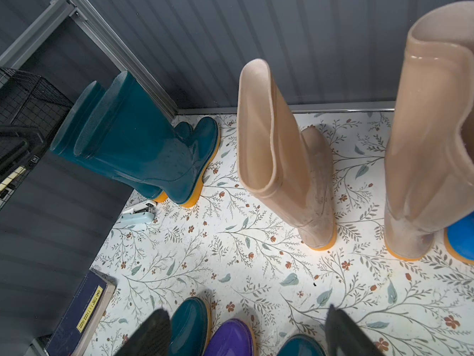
Query: To shift a digital zoom from framing the beige boot located at (284, 156) to framing the bright blue rain boot located at (129, 138), which horizontal direction must the view pan in the image, right or left? Answer in JSON.
Result: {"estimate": "left"}
Query: If sunlight bounced off a mirror at the bright blue rain boot located at (129, 138) and landed on the beige boot located at (284, 156), which way in the frame would the reflected light travel, left or right? Answer in JSON.
Result: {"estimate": "right"}
Query: If the camera moved only as far as the bright blue rain boot located at (129, 138) is away, would it still fall short of the beige boot located at (284, 156)? Answer in JSON.
Result: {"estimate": "no"}
